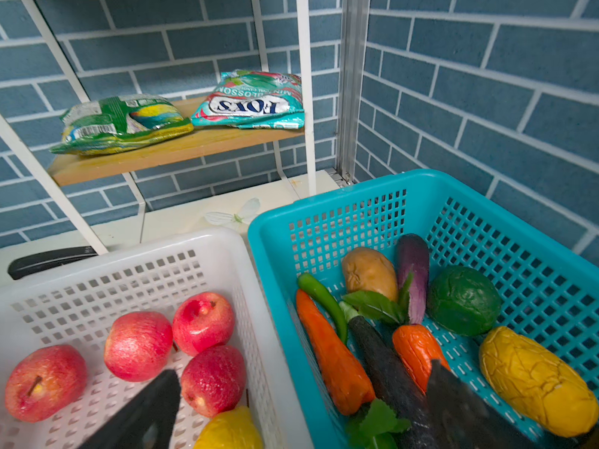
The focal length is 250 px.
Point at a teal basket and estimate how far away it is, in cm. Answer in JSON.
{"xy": [568, 306], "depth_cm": 22.1}
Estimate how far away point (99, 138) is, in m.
0.257
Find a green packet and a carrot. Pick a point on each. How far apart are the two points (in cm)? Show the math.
Green packet: pixel (111, 125), depth ~ 27.2 cm
Carrot: pixel (348, 384), depth ~ 21.7 cm
Offset in the image plane ~ 33.6 cm
Depth offset = 27.2 - 21.7 = 5.5 cm
Straight-line distance = sqrt(offset in the image plane**2 + depth offset**2) = sqrt(33.6**2 + 5.5**2) = 34.0 cm
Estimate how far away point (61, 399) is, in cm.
22.6
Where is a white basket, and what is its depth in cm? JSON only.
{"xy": [61, 306], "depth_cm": 24.8}
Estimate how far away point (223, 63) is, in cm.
41.2
